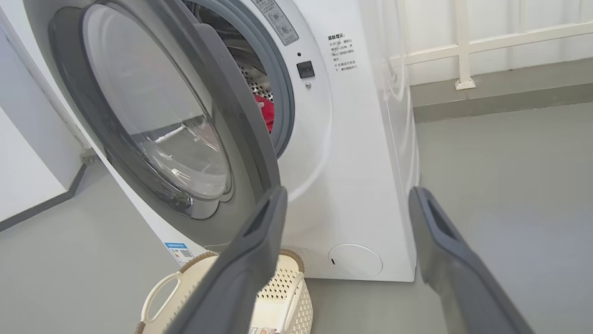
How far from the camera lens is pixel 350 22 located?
32.3 centimetres

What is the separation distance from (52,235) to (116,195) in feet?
0.832

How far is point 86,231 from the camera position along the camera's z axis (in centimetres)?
119.6

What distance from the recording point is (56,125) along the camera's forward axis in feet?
5.201

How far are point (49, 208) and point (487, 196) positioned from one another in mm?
1799

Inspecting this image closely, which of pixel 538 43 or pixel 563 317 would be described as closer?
pixel 563 317

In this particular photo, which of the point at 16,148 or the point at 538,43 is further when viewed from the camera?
the point at 16,148

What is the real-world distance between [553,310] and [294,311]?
15.68 inches

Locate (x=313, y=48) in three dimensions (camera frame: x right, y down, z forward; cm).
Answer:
(2.2, -14.9, 37.1)

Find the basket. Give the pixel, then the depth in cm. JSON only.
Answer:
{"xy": [298, 321], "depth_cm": 48.7}

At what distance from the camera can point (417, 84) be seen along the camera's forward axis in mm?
1034

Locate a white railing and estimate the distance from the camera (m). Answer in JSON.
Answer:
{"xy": [459, 15], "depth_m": 0.823}

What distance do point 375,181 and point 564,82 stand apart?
844 millimetres

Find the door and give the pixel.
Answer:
(145, 52)

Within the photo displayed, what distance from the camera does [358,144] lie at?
40.8cm

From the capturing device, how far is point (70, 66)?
18.80 inches

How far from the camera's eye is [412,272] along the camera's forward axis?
0.516 meters

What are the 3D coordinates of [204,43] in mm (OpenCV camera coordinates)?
(-70, -96, 238)

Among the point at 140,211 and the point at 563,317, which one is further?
the point at 140,211

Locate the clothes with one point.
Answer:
[265, 109]

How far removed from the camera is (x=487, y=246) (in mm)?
548
